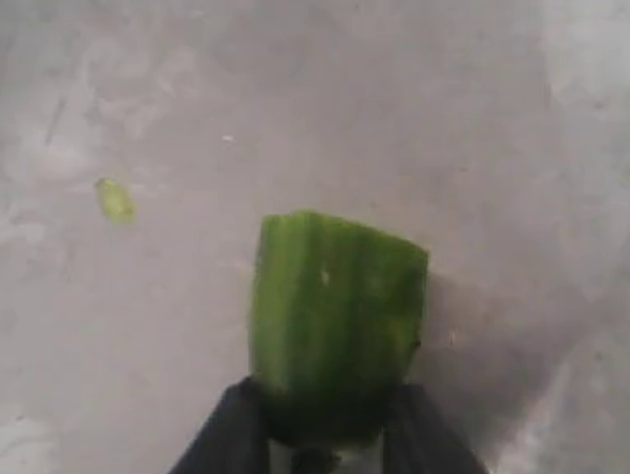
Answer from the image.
<question>Please report how much more distance separates the camera from the plate located at <37, 119> than from the vegetable located at <338, 318>.</question>
<answer>3.3 cm</answer>
<question>what depth is the surface at <10, 129> at</question>
<answer>14.6 cm</answer>
<question>So how far away from us is the surface at <346, 37> in this picture?</question>
<answer>14.7 cm</answer>
<question>Please report the distance between the lens and the surface at <191, 48>.</question>
<answer>15.0 cm</answer>
<question>Camera-to-surface at <517, 311> range?</question>
<answer>13.2 cm</answer>
